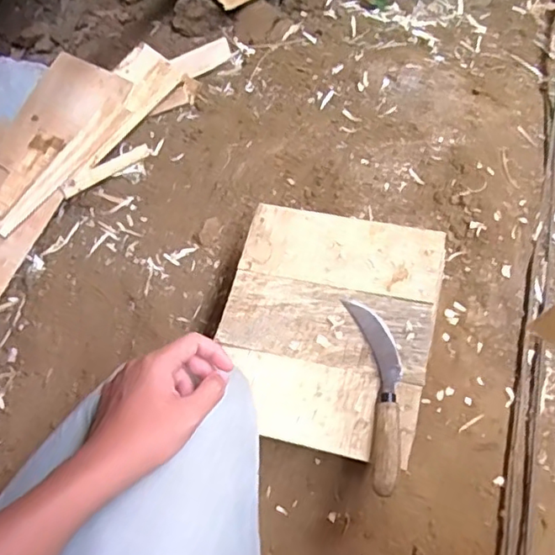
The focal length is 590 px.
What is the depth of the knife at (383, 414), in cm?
62.4
